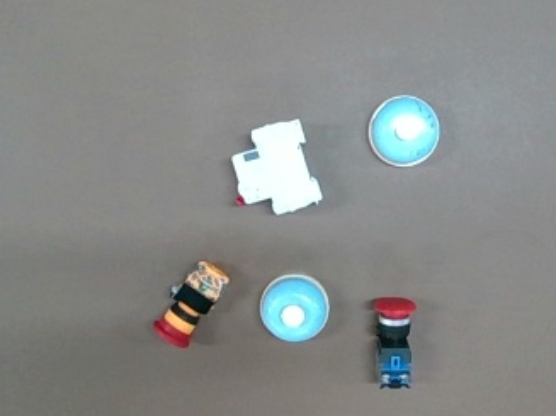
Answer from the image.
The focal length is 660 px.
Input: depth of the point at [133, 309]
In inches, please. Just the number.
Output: 24.8
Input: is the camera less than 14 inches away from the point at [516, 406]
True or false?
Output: false
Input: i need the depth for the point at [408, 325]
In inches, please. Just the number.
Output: 22.9
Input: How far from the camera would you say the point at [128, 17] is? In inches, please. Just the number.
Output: 24.2
